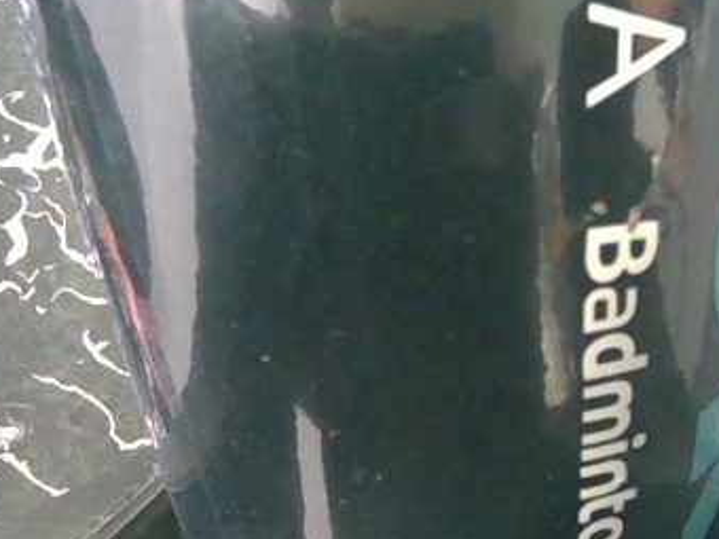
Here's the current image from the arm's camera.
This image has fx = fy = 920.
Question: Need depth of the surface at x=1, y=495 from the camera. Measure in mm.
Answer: Roughly 334 millimeters.

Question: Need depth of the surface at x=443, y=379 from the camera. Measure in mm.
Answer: Roughly 66 millimeters.

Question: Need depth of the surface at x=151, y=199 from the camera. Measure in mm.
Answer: Roughly 67 millimeters.

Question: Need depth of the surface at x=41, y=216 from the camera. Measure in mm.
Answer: Roughly 327 millimeters.

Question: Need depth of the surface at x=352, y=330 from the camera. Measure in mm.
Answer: Roughly 65 millimeters.

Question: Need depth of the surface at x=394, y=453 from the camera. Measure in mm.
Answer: Roughly 71 millimeters.

